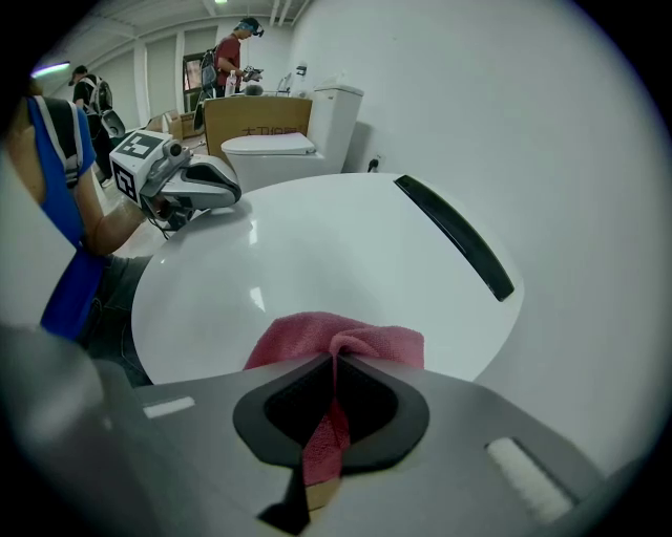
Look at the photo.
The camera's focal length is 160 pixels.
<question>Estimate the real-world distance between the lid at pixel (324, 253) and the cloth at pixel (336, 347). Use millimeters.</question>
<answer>Somewhere around 102 millimetres.</answer>
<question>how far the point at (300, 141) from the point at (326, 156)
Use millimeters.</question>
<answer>Roughly 167 millimetres in a straight line.</answer>
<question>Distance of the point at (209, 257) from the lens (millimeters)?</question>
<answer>154 millimetres.</answer>
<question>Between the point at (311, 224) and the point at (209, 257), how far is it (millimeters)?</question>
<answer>~130 millimetres</answer>
